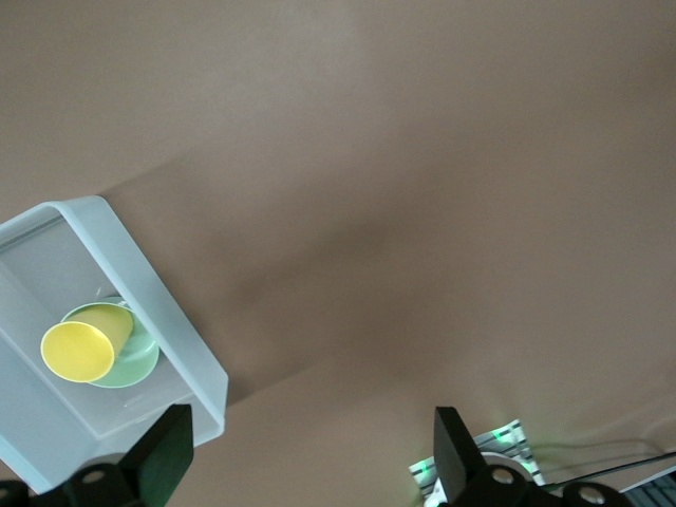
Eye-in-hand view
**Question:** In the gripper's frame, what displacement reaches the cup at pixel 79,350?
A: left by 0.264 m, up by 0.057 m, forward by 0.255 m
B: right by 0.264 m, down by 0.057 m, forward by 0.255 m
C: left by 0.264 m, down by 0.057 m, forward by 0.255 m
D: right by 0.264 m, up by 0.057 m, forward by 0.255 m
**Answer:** C

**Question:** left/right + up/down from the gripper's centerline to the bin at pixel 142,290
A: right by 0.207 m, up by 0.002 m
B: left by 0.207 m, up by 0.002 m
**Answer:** B

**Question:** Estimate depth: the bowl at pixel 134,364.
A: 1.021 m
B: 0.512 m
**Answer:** B

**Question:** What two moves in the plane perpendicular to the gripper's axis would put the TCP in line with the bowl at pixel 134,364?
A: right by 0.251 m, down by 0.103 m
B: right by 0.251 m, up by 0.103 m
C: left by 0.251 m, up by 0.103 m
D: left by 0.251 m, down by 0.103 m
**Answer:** D

